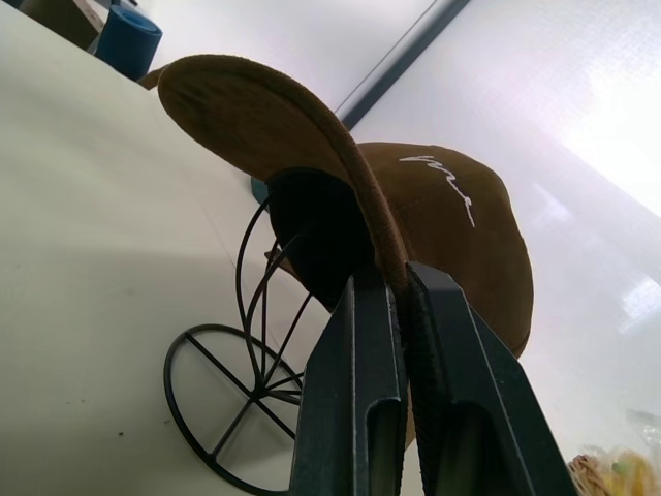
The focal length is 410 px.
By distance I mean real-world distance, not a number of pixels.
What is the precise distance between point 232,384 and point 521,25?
0.830m

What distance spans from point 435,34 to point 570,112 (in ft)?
1.050

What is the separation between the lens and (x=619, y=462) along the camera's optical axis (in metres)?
0.360

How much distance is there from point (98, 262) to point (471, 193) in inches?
10.32

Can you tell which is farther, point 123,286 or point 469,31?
point 469,31

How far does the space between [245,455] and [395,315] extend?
19.7 cm

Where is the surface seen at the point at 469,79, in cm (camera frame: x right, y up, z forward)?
(29.0, 34.0, 81.5)

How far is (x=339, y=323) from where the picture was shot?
0.073 m

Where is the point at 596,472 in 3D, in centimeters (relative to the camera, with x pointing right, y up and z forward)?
(25.1, -20.9, 37.3)

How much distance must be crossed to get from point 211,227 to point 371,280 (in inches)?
15.45

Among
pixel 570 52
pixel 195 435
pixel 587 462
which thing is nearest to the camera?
pixel 195 435

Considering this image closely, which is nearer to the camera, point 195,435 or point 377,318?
point 377,318

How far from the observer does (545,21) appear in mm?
736

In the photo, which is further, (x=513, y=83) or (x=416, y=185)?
(x=513, y=83)

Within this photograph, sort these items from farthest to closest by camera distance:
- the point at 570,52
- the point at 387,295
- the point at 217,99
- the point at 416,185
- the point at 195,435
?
the point at 570,52, the point at 195,435, the point at 416,185, the point at 217,99, the point at 387,295

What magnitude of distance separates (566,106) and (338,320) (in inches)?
32.01

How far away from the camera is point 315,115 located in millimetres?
92

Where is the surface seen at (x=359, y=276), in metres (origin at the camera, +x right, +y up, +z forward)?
(0.007, -0.006, 0.085)

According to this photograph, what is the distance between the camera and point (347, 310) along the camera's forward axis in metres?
0.075

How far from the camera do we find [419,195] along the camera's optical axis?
152mm

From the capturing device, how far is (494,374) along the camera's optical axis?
63 mm

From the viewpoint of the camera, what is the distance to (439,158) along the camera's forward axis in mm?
180

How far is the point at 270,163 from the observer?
5.52 inches
